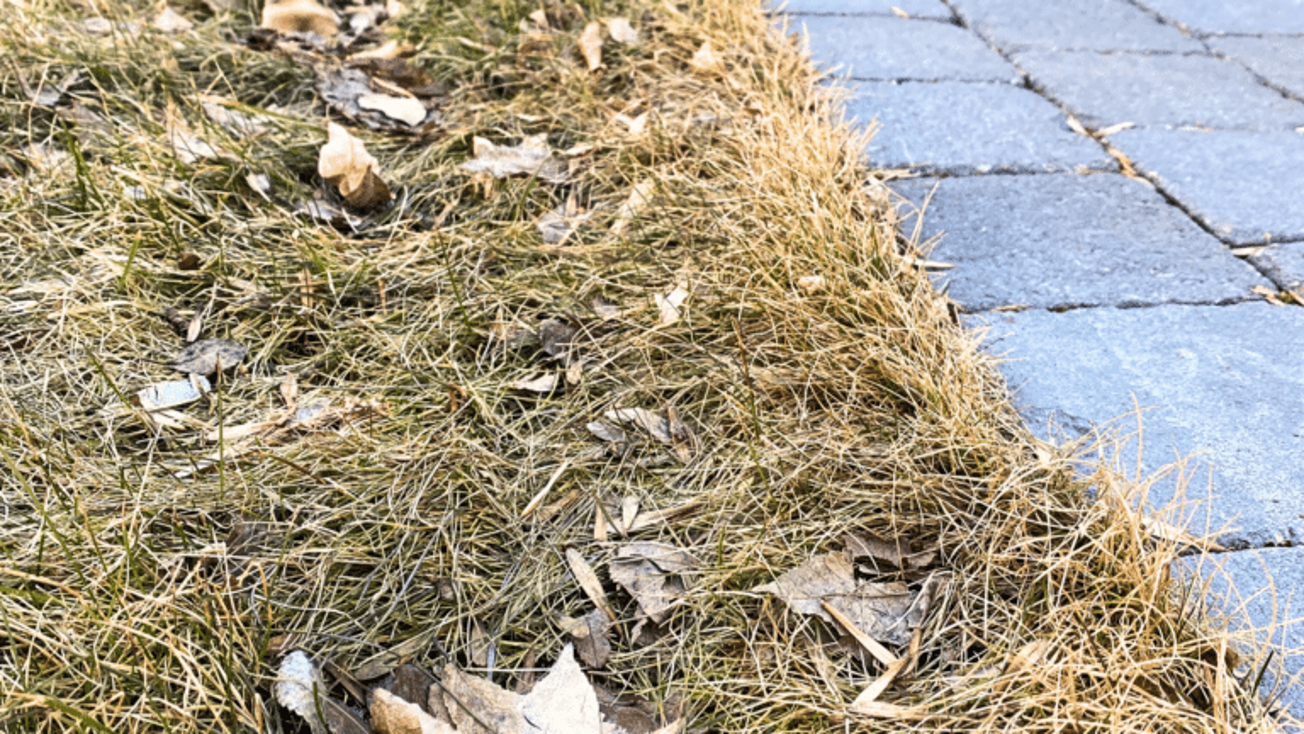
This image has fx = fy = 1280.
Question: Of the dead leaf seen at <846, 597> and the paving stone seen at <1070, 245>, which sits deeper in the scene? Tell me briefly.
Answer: The paving stone is the more distant one.

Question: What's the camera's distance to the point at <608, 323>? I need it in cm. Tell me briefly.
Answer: Roughly 63.0 cm from the viewpoint.

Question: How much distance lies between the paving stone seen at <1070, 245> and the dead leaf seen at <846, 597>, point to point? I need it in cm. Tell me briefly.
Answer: Around 29.6 cm, point to point.

